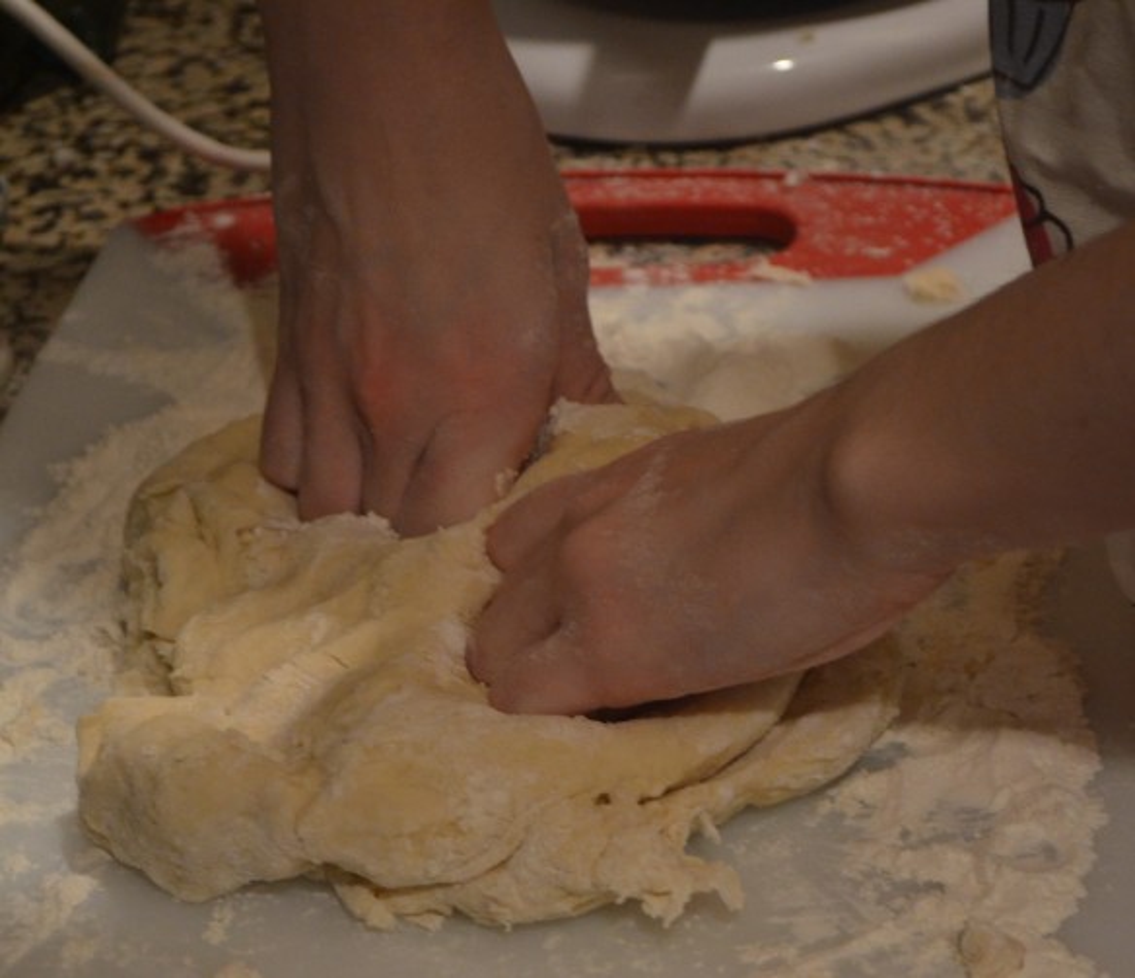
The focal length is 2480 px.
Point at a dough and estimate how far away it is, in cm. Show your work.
Location: (401, 714)
Opposite edges: (133, 656), (838, 772)
Span in the image = √((838 − 133)² + (772 − 656)²) = 714 px
True span ≈ 16.4 cm
Depth = focal length × true span / span in the image = 2480 × 16.4 / 714 = 57.0 cm
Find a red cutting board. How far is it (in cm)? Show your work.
Location: (702, 209)
Opposite edges: (135, 224), (1013, 209)
Span in the image = √((1013 − 135)² + (224 − 209)²) = 878 px
True span ≈ 27.3 cm
Depth = focal length × true span / span in the image = 2480 × 27.3 / 878 = 77.1 cm
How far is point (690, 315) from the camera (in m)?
0.73
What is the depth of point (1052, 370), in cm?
46.9
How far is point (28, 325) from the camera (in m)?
0.77
